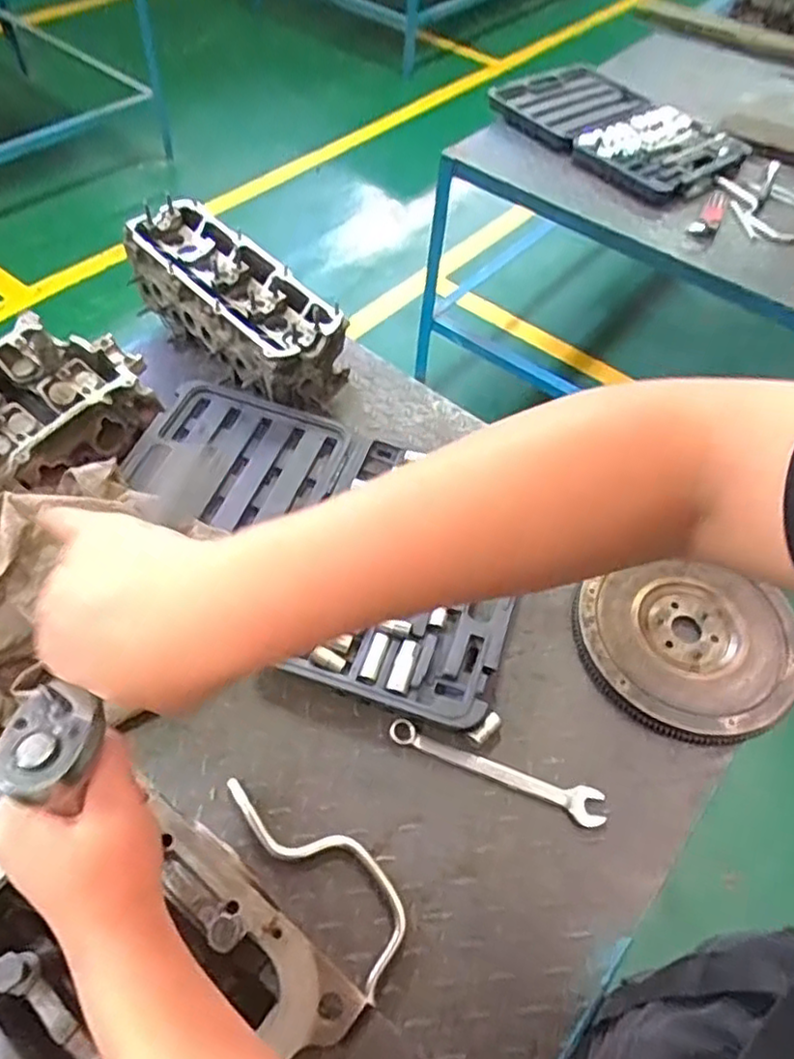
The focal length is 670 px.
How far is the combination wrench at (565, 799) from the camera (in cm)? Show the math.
Edge pixels: (394, 720), (606, 816)
Real size parallel to the image plane ≈ 26.0 cm
Size in pixels = √((606 - 394)² + (816 - 720)²) = 233 px
Distance from the camera = focal length × real size / size in pixels = 670 × 26.0 / 233 = 74.8 cm
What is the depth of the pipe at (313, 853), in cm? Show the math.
Edge pixels: (227, 782), (374, 1003)
Real size parallel to the image plane ≈ 27.0 cm
Size in pixels = √((374 - 227)² + (1003 - 782)²) = 265 px
Distance from the camera = focal length × real size / size in pixels = 670 × 27.0 / 265 = 68.3 cm
